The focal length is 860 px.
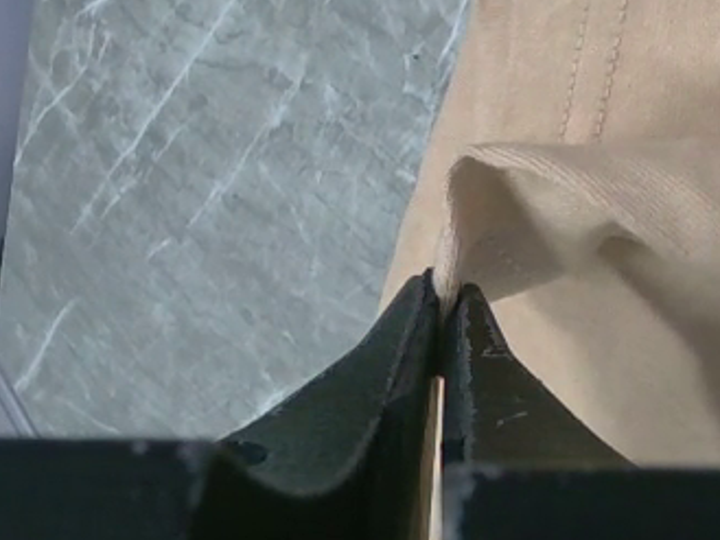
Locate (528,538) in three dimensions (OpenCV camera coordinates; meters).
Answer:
(0.006, 0.010, 0.032)

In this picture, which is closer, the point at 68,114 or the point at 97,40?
the point at 97,40

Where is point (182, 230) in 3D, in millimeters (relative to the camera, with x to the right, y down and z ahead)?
(-58, -14, 295)

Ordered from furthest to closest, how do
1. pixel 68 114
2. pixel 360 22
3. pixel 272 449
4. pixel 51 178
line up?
1. pixel 51 178
2. pixel 68 114
3. pixel 360 22
4. pixel 272 449

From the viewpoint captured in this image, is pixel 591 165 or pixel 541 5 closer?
pixel 591 165

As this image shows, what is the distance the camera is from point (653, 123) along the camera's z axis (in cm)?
14.0

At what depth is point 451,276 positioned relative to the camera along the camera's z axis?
0.134 metres

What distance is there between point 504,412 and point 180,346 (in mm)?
240

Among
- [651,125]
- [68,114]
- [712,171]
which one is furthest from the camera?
[68,114]

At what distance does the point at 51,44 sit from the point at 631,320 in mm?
266

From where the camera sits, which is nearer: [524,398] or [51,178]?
[524,398]

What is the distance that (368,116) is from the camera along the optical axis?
212mm

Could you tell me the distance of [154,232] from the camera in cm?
31.1

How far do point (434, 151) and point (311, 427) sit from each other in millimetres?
108

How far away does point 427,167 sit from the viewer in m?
0.189

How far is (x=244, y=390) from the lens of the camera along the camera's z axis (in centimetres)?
28.9

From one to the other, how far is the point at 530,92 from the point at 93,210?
0.766ft

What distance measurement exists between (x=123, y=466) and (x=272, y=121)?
0.699 feet

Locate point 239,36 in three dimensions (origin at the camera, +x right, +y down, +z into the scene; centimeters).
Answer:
(-3.4, -6.7, 24.6)

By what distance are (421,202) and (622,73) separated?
0.066 m

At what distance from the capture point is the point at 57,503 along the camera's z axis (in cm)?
3.5

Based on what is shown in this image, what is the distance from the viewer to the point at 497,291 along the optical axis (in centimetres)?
15.7

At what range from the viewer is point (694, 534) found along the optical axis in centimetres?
3.1
